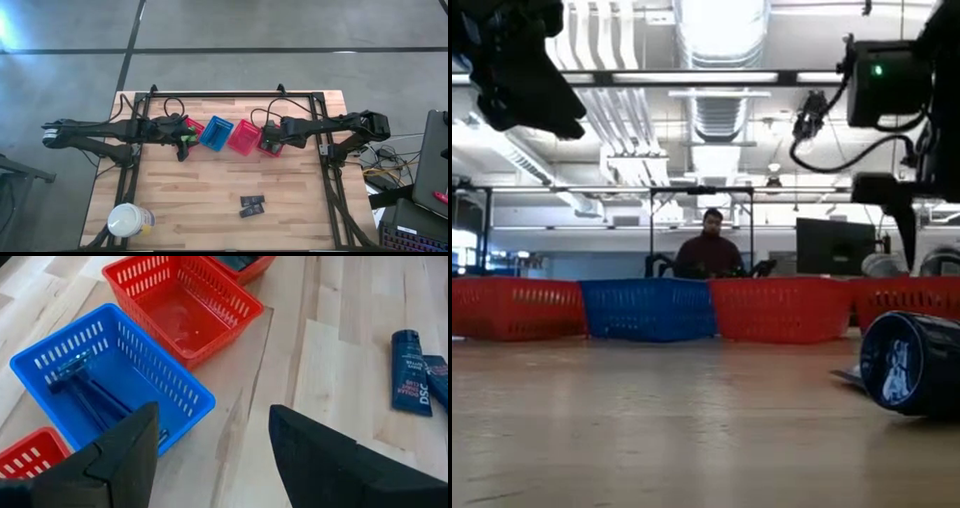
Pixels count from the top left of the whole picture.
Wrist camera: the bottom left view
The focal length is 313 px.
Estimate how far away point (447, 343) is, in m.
0.426
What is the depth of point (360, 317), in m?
0.438
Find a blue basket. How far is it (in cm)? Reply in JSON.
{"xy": [117, 369], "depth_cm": 34.7}
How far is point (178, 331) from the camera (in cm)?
38.7
